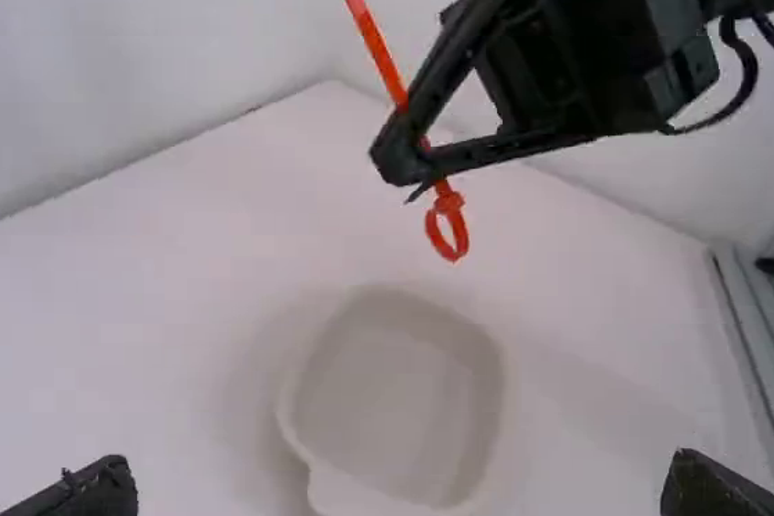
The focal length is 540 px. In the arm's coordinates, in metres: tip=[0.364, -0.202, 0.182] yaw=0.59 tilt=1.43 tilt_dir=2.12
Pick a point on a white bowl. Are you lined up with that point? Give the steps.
White bowl: pixel (393, 425)
Spot straight below the gripper: below the image
Gap right in the image ≈ 0.051 m
Gap up in the image ≈ 0.200 m
Image right, in the arm's axes = (cos(yaw), sin(yaw)) = (cos(0.59), sin(0.59)) = (0.831, 0.556)
Image up, in the arm's axes = (-sin(yaw), cos(yaw)) = (-0.556, 0.831)
Move = gap right * image right + gap up * image up = 0.051 * (0.831, 0.556) + 0.200 * (-0.556, 0.831) = (-0.069, 0.195) m
Goal = tip + move = (0.364, -0.202) + (-0.069, 0.195) = (0.295, -0.007) m
Distance to move = sqrt((-0.069)^2 + 0.195^2) = 0.207 m
Lined up (within 0.02 m)? 0.207 >= 0.02, so no
